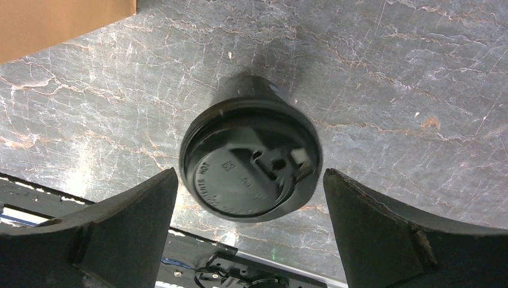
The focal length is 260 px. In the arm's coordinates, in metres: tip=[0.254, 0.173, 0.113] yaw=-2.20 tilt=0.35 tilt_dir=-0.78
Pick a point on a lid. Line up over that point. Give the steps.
Lid: pixel (251, 150)
Where the gripper would land: (250, 174)
Gap right in the picture ≈ 0.002 m
Gap up in the picture ≈ 0.015 m
Picture right, in the arm's axes = (cos(yaw), sin(yaw)) = (cos(-2.20), sin(-2.20)) = (-0.589, -0.808)
Picture up, in the arm's axes = (-sin(yaw), cos(yaw)) = (0.808, -0.589)
Move = gap right * picture right + gap up * picture up = 0.002 * (-0.589, -0.808) + 0.015 * (0.808, -0.589) = (0.011, -0.010) m
Target = tip + move = (0.254, 0.173) + (0.011, -0.010) = (0.265, 0.163) m
Length of the move = sqrt(0.011^2 + (-0.010)^2) = 0.015 m
Lined up before moving (within 0.02 m)? 0.015 < 0.02, so yes
